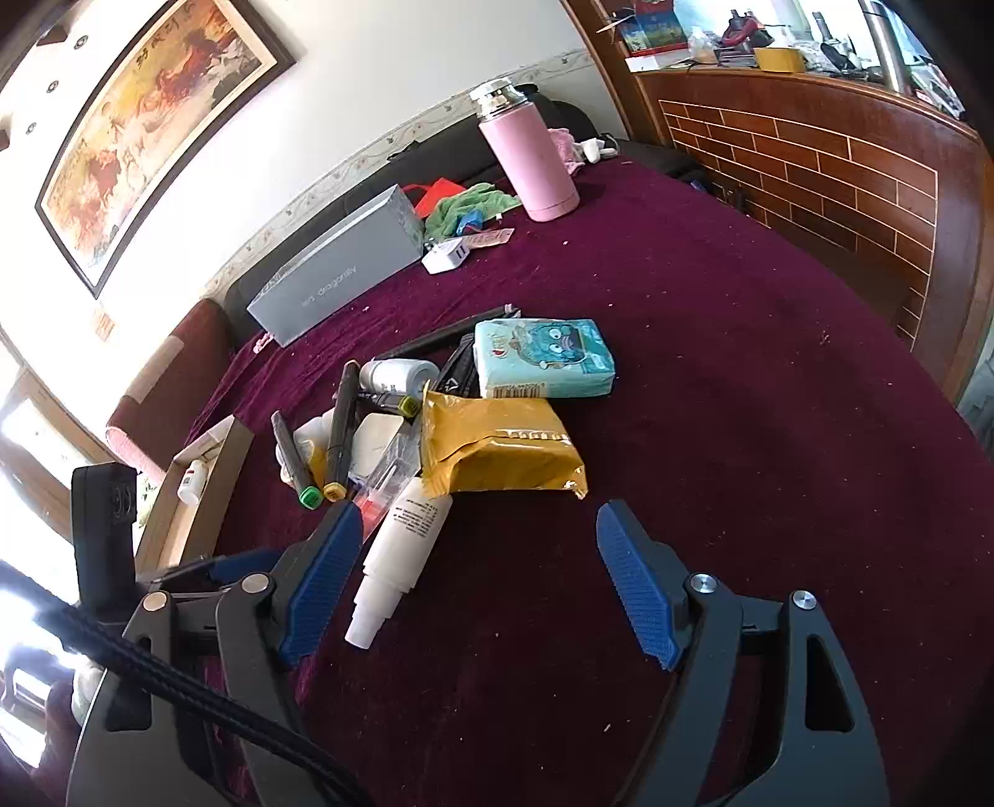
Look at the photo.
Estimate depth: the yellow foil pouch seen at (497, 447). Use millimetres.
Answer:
That's 162 millimetres.
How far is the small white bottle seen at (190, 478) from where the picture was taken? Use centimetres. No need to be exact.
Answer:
The camera is 37 centimetres from the small white bottle seen at (190, 478).
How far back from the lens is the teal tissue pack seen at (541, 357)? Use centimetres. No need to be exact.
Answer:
The depth is 20 centimetres.
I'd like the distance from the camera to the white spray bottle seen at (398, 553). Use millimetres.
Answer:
Close to 176 millimetres.
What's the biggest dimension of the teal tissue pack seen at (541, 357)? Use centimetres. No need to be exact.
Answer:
Best guess, 8 centimetres.
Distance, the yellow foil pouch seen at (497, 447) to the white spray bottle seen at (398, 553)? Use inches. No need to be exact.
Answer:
approx 3 inches
